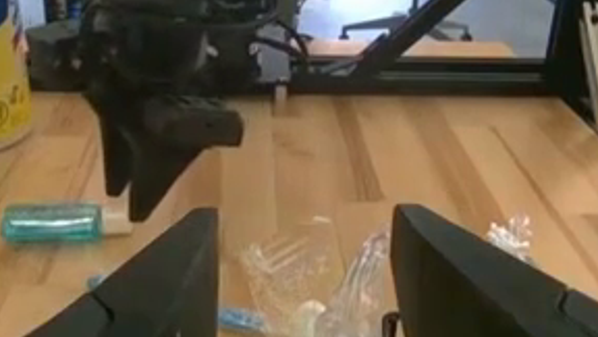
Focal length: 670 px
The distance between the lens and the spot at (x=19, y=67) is 58.0 cm.
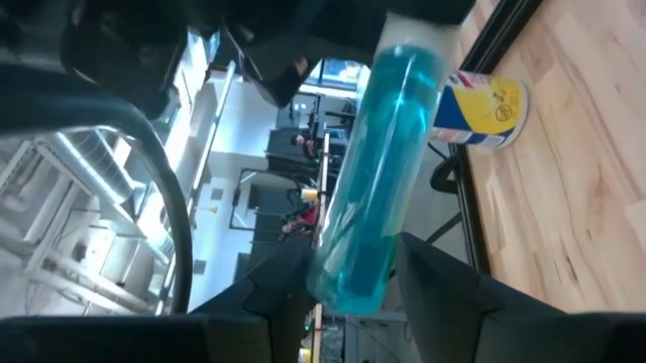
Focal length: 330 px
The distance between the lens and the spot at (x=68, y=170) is 241.7 cm.
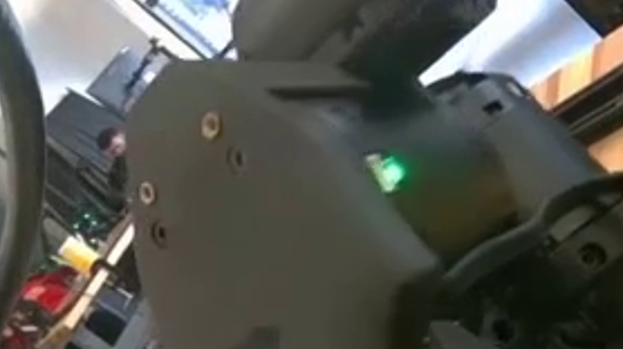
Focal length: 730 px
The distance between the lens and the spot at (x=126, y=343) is 349.3 cm.
